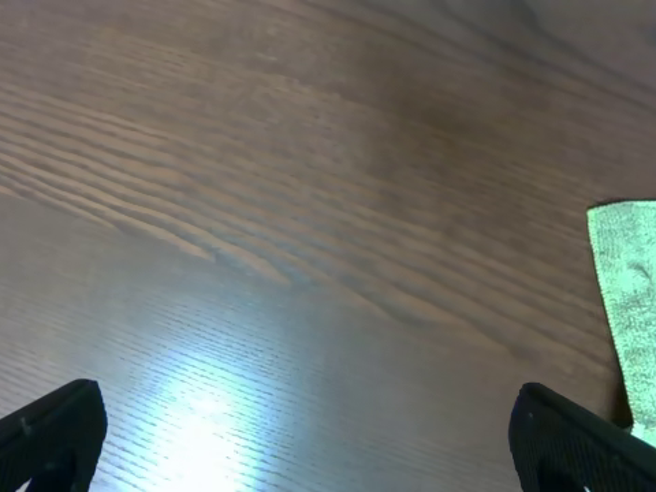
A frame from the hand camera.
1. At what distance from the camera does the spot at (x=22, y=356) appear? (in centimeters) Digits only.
31.4
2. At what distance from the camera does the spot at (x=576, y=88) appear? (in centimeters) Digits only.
32.5
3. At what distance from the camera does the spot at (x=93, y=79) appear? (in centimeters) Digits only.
32.0
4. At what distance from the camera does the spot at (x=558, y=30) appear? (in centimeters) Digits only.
32.6
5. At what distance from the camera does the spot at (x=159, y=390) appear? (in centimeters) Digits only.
31.6
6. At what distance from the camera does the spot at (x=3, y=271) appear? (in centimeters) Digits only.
31.5
